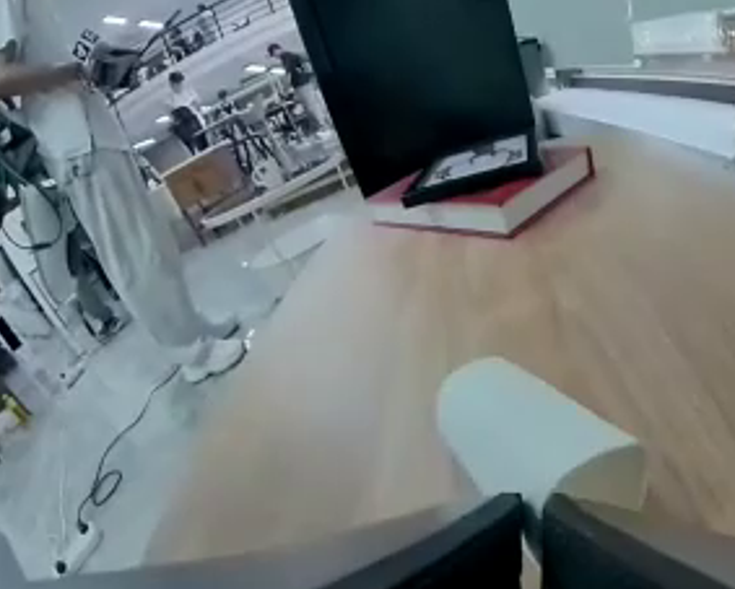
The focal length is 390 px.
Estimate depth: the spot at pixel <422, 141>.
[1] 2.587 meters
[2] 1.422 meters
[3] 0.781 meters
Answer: [3] 0.781 meters
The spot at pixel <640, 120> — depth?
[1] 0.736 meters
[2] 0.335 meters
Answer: [1] 0.736 meters
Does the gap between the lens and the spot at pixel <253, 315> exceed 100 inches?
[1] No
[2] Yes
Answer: [1] No
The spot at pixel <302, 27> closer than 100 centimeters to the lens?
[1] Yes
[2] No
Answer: [1] Yes
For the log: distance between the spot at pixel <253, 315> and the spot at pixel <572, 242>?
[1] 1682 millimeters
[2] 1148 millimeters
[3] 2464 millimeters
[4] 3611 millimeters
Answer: [1] 1682 millimeters
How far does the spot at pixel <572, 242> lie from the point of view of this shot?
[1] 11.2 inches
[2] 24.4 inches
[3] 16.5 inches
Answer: [1] 11.2 inches
